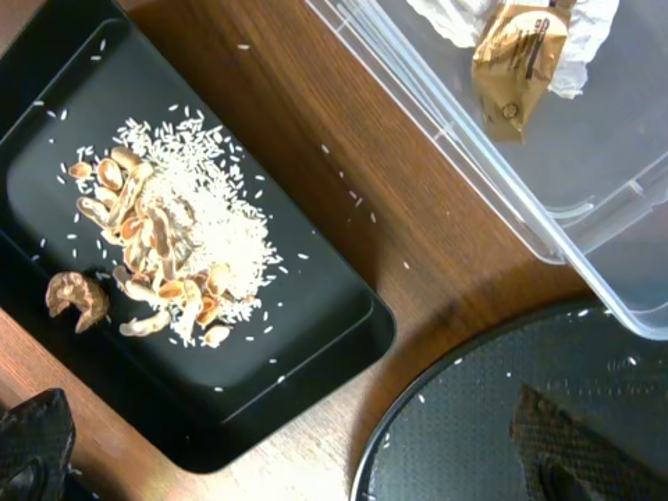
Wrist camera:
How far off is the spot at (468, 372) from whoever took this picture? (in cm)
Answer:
32.6cm
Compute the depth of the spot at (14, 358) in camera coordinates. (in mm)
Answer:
324mm
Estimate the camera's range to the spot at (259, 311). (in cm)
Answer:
31.3cm
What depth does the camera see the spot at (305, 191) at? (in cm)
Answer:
29.1cm
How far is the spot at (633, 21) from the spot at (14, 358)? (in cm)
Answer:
46.5cm
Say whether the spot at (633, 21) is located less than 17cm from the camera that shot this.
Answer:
No
